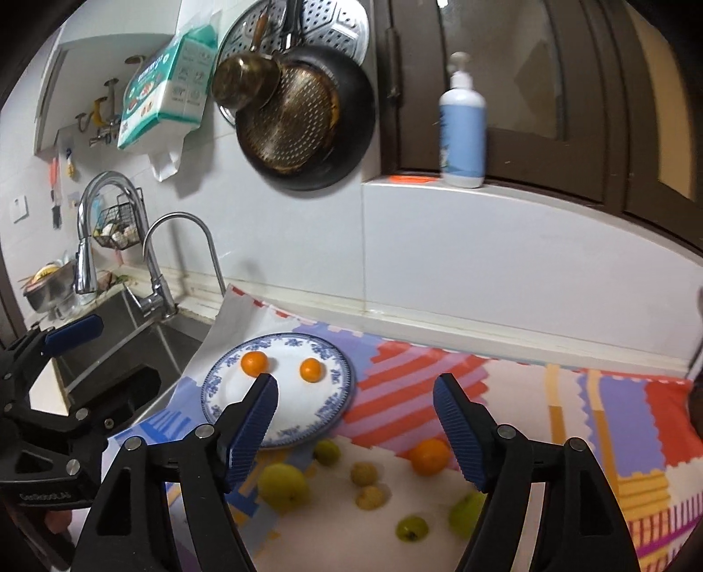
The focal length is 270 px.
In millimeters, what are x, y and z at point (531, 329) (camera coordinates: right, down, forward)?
(266, 40, 348)

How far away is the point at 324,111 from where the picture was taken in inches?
10.49

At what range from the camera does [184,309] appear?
572 mm

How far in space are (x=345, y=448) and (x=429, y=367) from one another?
0.18 meters

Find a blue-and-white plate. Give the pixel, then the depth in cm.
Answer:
[211,387], 34.2 cm

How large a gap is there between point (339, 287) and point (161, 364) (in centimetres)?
39.0

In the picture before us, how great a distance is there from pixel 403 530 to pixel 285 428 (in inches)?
7.18

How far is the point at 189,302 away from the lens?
591 millimetres

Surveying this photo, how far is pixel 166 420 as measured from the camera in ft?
0.96

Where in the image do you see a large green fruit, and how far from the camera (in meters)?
(282, 485), 0.199 meters

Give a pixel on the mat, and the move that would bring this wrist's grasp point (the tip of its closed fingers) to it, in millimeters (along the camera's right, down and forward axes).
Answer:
(571, 418), offset (302, 126, 134)

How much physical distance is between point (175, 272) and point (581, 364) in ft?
3.10

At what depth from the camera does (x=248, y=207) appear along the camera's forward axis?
0.44 metres

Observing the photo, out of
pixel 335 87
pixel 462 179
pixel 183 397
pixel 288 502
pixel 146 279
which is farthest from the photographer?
pixel 146 279

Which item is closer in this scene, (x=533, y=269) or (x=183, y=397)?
(x=533, y=269)

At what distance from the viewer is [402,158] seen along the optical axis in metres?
0.37

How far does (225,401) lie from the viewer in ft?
1.08

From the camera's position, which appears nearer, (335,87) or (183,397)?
(335,87)

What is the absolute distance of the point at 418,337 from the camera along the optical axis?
41.5cm

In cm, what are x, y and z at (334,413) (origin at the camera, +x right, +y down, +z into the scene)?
(-2.6, 13.3, 30.8)
